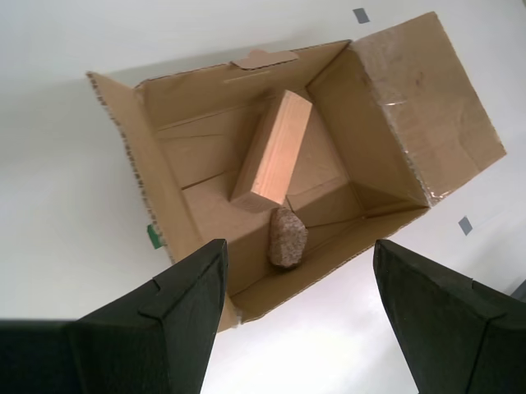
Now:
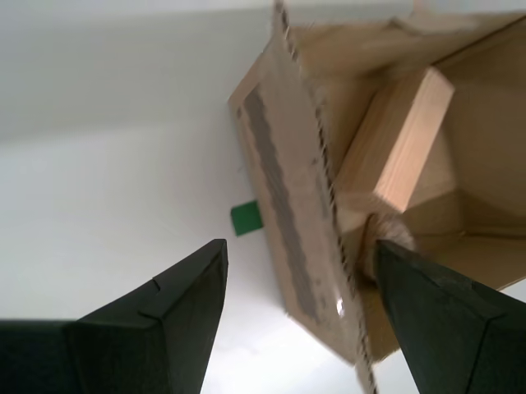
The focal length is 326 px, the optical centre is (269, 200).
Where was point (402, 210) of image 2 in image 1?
[280, 203]
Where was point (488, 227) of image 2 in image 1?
[378, 208]
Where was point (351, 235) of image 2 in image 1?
[257, 232]
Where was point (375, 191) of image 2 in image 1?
[251, 191]
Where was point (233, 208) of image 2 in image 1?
[148, 226]
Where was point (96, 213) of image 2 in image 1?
[28, 245]
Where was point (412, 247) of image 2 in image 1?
[304, 233]
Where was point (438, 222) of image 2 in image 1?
[337, 212]
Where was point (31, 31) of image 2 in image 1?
out of view
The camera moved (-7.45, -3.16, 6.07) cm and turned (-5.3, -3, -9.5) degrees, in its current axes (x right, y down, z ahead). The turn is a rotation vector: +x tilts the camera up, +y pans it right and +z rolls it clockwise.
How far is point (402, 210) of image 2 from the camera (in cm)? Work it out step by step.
In image 1: (280, 203)
Lens distortion: small
With the camera's turn undone = (280, 203) rotated by (5.3, 3, 9.5) degrees = (299, 176)
Parallax in x = 299 - 402 = -103 px
Pixels from centre = 299 - 269 = 30 px
Depth = (focal length * move right - pixels from centre * move ahead) / parallax = (326 * (-7.45) - 30 * 6.07) / (-103) = (-2428.7 - 182.1) / (-103) = -2610.8 / (-103) = 25.3 cm
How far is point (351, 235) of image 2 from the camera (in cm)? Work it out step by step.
In image 1: (257, 232)
Lens distortion: small
With the camera's turn undone = (257, 232) rotated by (5.3, 3, 9.5) degrees = (271, 201)
Parallax in x = 271 - 351 = -80 px
Pixels from centre = 271 - 269 = 2 px
Depth = (focal length * move right - pixels from centre * move ahead) / parallax = (326 * (-7.45) - 2 * 6.07) / (-80) = (-2428.7 - 12.14) / (-80) = -2440.84 / (-80) = 30.5 cm
